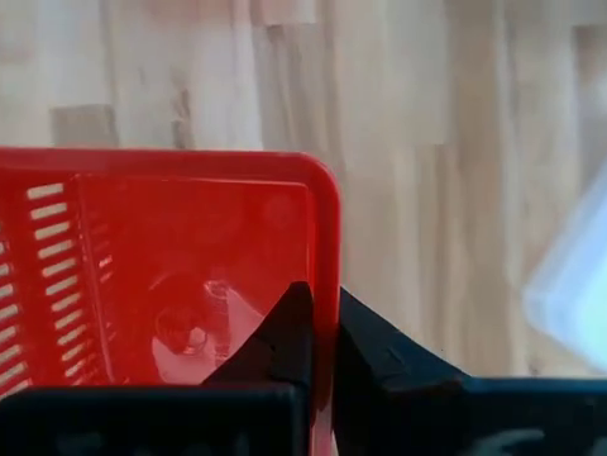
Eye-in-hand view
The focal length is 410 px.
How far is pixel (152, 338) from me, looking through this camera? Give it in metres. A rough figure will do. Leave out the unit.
0.17
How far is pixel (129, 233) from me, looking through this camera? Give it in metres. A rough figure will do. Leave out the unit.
0.16
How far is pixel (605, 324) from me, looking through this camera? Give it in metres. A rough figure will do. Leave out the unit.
0.32
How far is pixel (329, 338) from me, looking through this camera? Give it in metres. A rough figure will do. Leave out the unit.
0.08
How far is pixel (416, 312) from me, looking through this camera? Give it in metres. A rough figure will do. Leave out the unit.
0.29
